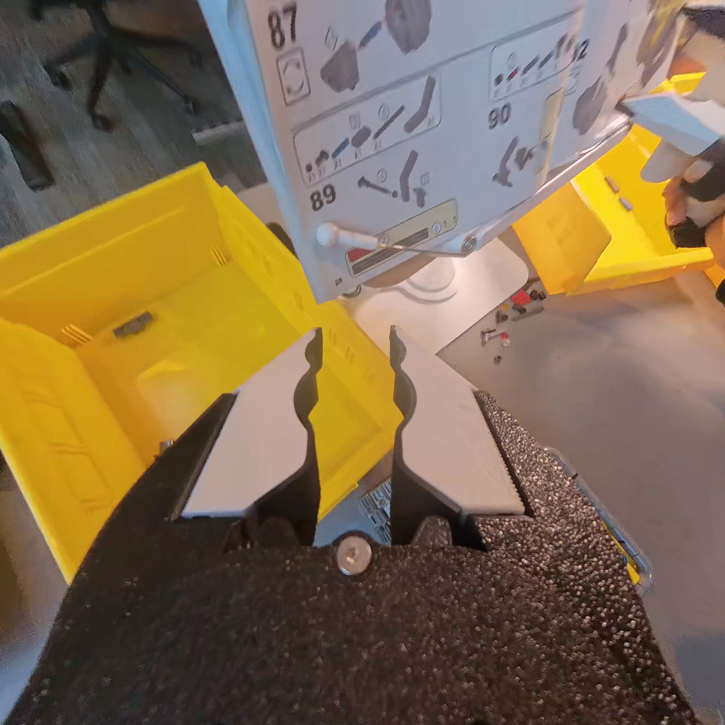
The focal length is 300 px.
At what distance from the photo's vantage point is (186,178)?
26.4 cm

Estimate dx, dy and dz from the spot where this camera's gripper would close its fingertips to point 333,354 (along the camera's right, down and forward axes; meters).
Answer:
(-0.027, 0.007, 0.132)

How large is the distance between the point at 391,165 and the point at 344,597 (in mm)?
153

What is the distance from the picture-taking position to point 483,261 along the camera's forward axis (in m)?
0.383

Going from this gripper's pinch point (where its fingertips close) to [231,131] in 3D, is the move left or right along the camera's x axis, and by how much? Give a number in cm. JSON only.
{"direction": "left", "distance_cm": 61.3}

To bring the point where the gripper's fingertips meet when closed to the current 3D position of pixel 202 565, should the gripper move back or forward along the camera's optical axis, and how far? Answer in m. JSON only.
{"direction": "back", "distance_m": 0.099}

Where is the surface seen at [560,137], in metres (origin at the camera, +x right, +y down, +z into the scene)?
(0.126, -0.143, 0.194)

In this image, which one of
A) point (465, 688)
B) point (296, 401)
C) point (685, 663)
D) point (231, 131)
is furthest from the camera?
point (231, 131)

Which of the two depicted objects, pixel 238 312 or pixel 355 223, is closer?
pixel 355 223

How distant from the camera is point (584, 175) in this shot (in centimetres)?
45.7

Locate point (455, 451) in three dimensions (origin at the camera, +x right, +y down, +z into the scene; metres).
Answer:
(0.023, 0.022, 0.076)

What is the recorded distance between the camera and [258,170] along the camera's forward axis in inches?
54.14

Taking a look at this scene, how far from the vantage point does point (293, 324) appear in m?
0.327

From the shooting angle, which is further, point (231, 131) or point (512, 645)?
point (231, 131)

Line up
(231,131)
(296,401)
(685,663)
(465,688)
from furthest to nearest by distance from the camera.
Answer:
(231,131) → (685,663) → (296,401) → (465,688)

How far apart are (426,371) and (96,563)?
9.2 centimetres

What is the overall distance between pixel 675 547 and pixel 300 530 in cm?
34.3

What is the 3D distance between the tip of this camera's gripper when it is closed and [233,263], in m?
0.270

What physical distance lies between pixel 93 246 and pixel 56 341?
0.345 ft

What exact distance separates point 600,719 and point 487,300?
366 mm

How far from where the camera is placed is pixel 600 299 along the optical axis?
0.379 metres

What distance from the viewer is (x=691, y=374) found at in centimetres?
34.9

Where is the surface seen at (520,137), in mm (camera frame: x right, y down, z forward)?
(85, -122, 164)

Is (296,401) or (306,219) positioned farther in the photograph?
(306,219)

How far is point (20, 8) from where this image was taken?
1.634m

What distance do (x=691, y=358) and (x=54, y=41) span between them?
2826mm

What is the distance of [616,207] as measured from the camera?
437 millimetres
